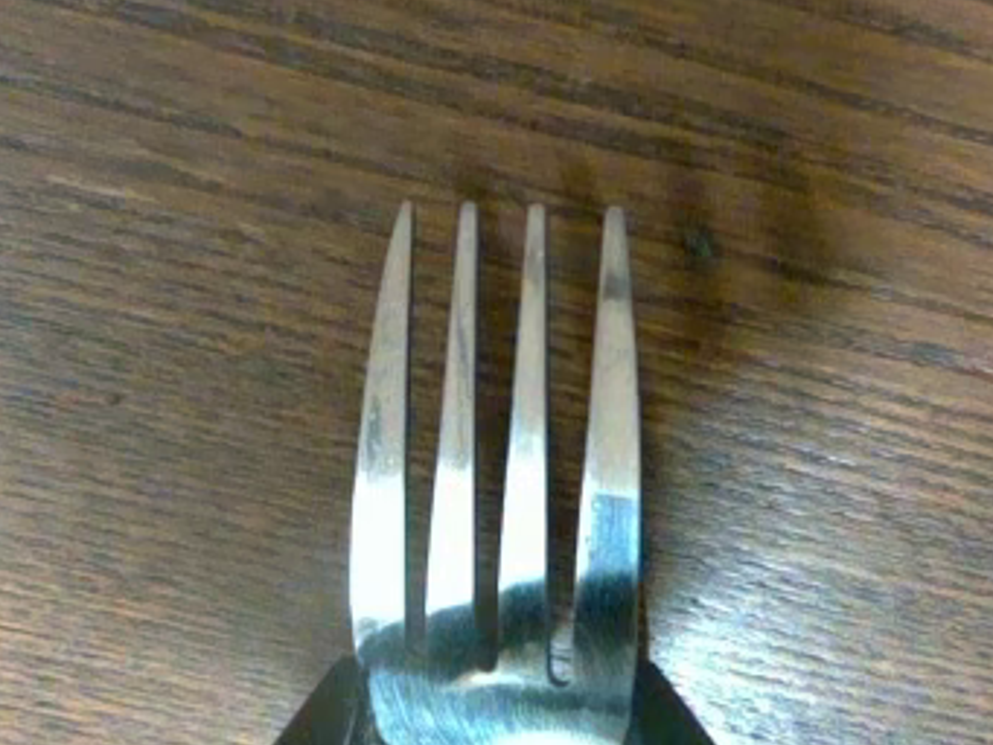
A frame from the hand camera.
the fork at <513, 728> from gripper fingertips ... 4 mm.
